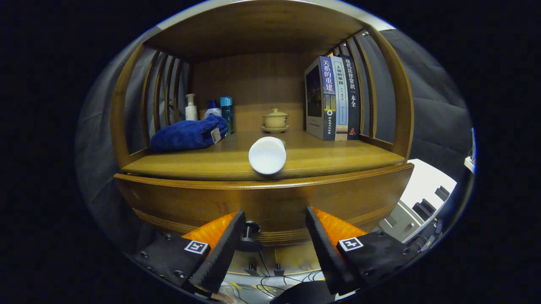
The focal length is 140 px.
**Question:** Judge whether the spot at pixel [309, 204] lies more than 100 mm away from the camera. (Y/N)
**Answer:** Y

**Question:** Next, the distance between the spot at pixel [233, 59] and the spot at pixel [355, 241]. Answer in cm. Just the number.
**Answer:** 71.2

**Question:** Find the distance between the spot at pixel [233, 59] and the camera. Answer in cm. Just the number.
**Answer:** 43.7

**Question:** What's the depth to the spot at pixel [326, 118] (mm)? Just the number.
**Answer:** 324

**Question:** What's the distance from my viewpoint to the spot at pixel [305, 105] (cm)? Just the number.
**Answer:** 48.8

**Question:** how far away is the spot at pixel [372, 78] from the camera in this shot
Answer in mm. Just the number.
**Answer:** 228

